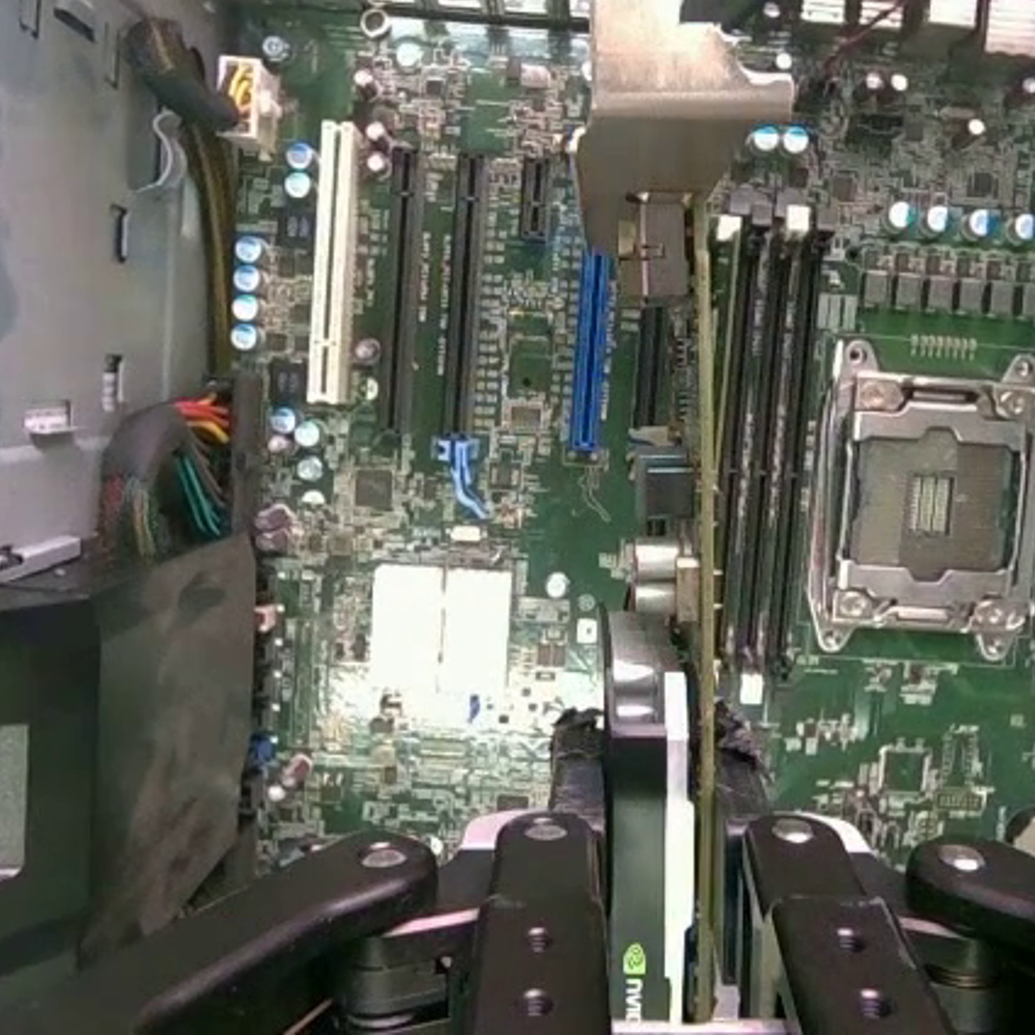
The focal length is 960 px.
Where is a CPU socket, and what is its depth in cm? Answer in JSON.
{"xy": [929, 485], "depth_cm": 31.6}
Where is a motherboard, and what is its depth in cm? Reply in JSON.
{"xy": [972, 232], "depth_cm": 30.6}
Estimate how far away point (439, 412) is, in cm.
31.1
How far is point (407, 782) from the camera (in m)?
0.320
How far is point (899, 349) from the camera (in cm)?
31.4
